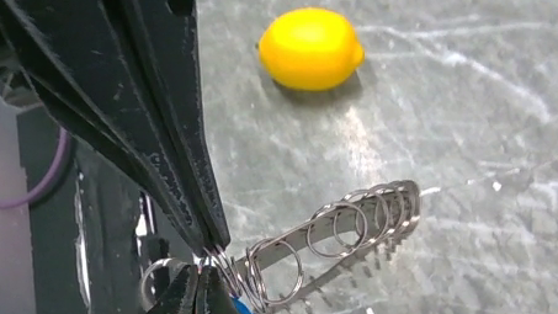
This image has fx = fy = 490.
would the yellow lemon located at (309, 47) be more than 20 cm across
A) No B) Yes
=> A)
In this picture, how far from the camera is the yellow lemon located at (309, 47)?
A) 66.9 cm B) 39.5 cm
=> B)
